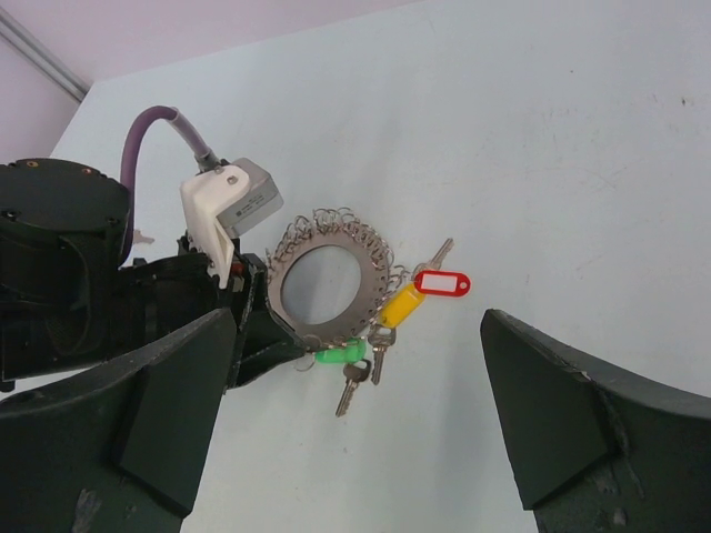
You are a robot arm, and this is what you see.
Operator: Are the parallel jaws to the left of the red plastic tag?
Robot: Yes.
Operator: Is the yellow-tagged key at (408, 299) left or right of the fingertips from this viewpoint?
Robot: Right.
